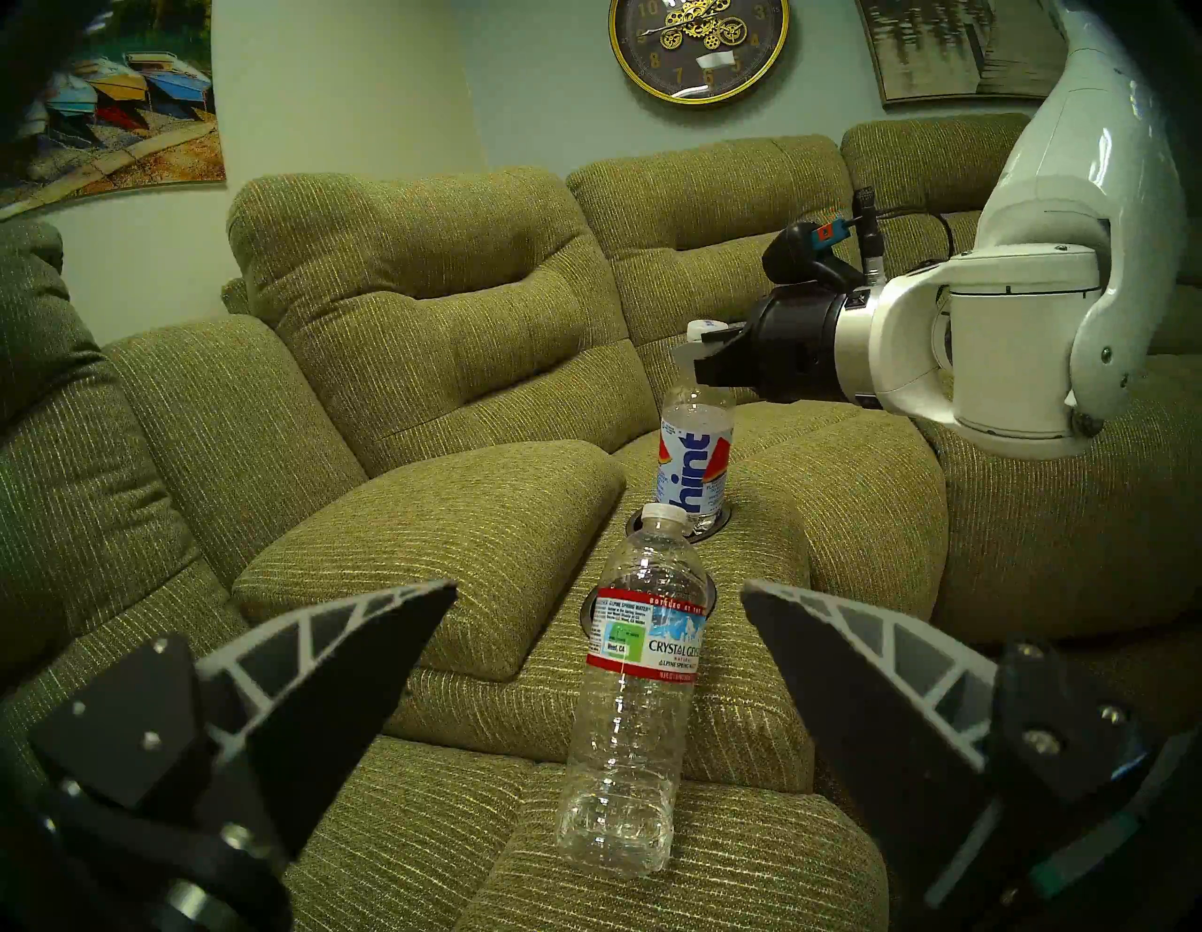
Prompt: how long is the bottle located at 649,616
1. 196 mm
2. 2043 mm
3. 428 mm
4. 935 mm
Response: 1

Prompt: Is the bottle located at 649,616 or is the round clock the farther one from the camera?
1. the round clock
2. the bottle
Response: 1

Prompt: Give your best guess for how wide the bottle located at 649,616 is.
1. 33 mm
2. 11 mm
3. 57 mm
4. 19 mm
Response: 3

Prompt: How far is the blue-white-red label located at 695,461 from where the picture was taken?
1. 377 mm
2. 571 mm
Response: 1

